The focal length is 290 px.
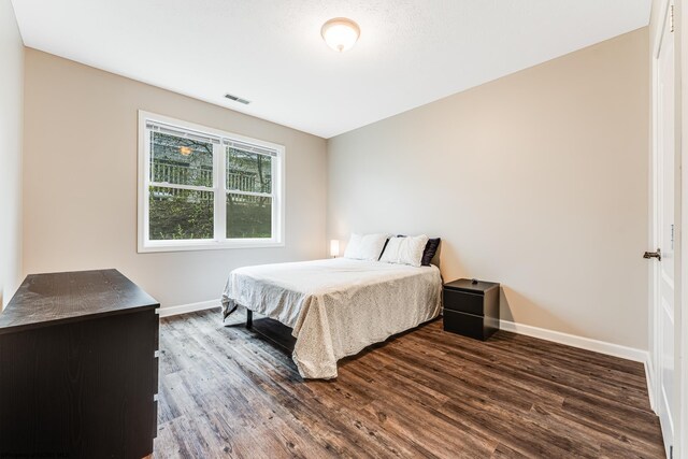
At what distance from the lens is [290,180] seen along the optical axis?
4727 mm

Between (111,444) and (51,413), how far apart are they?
11.0 inches

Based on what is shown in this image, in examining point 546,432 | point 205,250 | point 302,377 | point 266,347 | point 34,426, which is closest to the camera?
point 34,426

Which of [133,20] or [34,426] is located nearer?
[34,426]

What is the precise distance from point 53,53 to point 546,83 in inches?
185

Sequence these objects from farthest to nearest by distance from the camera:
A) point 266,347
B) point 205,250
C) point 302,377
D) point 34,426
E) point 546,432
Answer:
point 205,250, point 266,347, point 302,377, point 546,432, point 34,426

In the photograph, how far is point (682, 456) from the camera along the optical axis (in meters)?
0.96

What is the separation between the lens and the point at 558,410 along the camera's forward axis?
1.76 meters

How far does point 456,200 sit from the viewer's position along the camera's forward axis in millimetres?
3496

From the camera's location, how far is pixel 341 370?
226 cm

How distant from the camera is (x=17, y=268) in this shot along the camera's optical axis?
2453 mm

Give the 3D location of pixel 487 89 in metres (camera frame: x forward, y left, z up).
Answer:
(3.22, -1.57, 1.53)

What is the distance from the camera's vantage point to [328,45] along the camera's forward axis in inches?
99.0

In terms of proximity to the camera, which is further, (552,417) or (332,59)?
(332,59)

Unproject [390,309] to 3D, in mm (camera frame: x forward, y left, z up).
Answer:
(2848, -454, -772)

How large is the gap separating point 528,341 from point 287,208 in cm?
355

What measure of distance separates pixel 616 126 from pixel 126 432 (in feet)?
12.6

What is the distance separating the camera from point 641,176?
234 centimetres

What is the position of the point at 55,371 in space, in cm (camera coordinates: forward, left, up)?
(110, 108, -53)

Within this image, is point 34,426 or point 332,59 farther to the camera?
point 332,59

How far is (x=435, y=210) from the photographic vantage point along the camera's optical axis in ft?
12.1

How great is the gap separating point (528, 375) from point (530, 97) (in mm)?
2565

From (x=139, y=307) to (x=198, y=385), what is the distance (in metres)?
1.08
